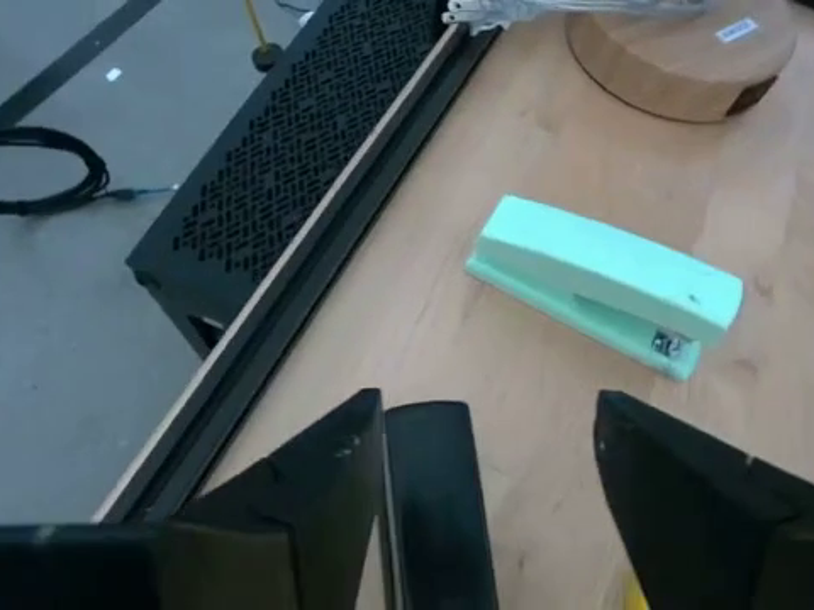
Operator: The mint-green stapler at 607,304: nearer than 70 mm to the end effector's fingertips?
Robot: Nope
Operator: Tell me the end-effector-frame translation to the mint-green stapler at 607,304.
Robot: Right by 66 mm, down by 24 mm and forward by 131 mm
